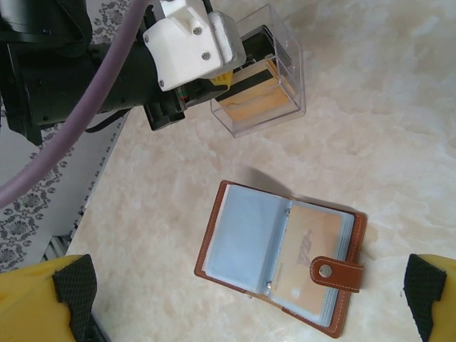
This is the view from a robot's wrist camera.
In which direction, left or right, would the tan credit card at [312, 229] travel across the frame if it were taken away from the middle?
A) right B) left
A) right
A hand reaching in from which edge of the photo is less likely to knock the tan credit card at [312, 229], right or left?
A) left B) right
A) left
